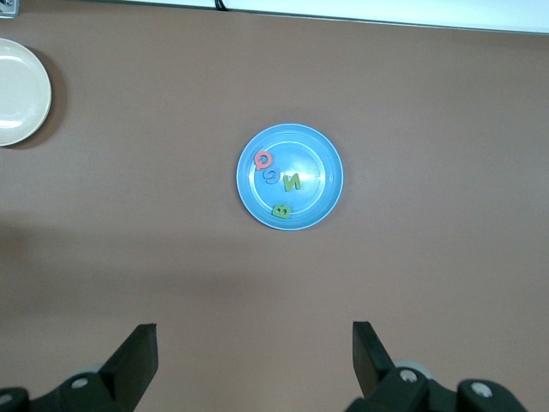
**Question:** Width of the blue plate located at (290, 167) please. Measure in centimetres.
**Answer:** 19.7

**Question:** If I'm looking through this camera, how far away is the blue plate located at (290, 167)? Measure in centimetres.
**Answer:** 63.2

